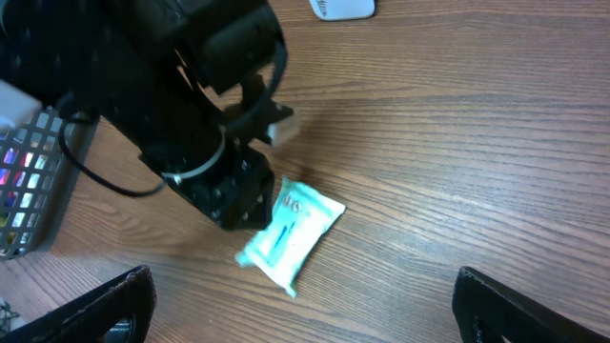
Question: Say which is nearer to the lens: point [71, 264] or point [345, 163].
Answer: Point [345, 163]

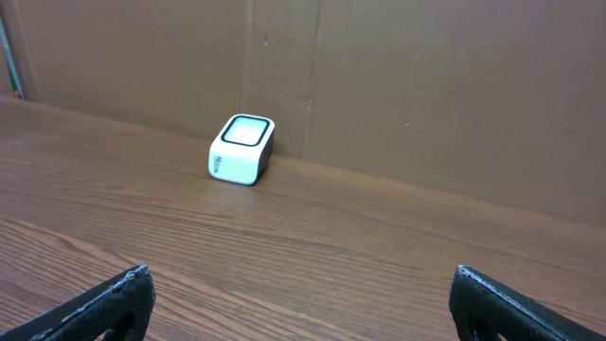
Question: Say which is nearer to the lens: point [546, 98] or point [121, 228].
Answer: Point [121, 228]

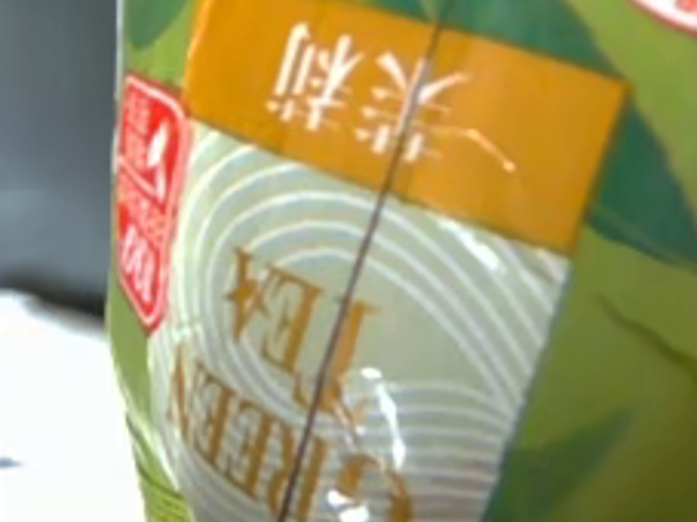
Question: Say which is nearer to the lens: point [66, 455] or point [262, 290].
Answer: Point [262, 290]

